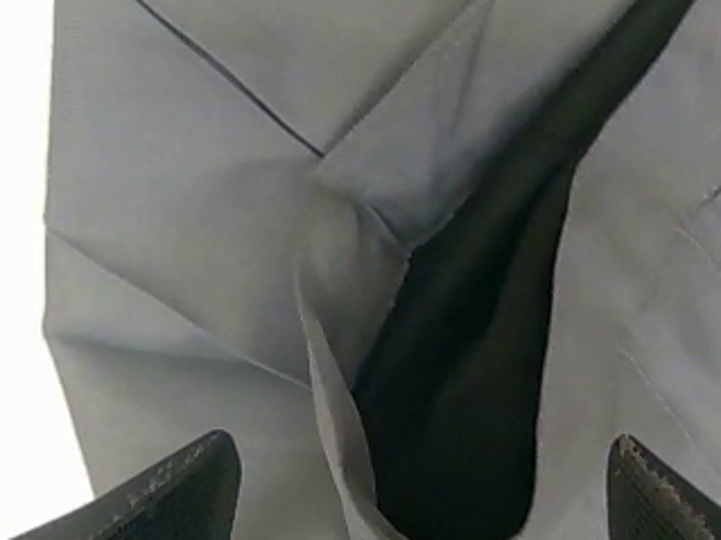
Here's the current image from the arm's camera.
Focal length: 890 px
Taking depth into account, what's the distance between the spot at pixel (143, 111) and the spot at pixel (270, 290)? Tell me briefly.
Estimated: 5.5 cm.

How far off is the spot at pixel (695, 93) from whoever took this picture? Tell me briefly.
About 23.3 cm from the camera.

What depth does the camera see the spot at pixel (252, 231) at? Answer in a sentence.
The camera is 23.6 cm from the spot at pixel (252, 231).

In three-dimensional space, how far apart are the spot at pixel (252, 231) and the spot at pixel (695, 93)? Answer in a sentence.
It comes to 12.3 cm.

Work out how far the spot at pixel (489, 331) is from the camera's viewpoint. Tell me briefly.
Close to 22.4 cm.

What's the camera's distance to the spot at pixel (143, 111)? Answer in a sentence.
It's about 23.2 cm away.

